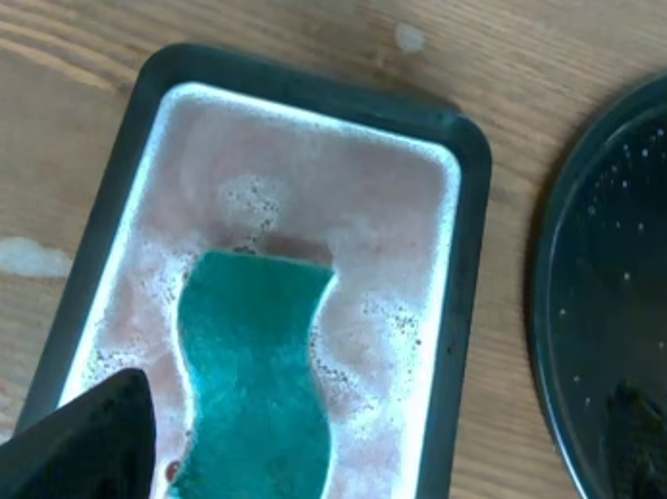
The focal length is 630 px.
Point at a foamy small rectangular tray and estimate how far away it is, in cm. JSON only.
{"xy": [320, 83], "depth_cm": 34.2}
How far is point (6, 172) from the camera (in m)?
0.320
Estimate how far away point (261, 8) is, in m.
0.384
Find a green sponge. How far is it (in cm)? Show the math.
Pixel: (257, 386)
Edges: (190, 381), (315, 386)
Span in pixels = √((315 - 190)² + (386 - 381)²) = 125 px
Real span ≈ 5.8 cm
Distance = focal length × real span / span in pixels = 630 × 5.8 / 125 = 29.2 cm
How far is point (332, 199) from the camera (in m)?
0.346
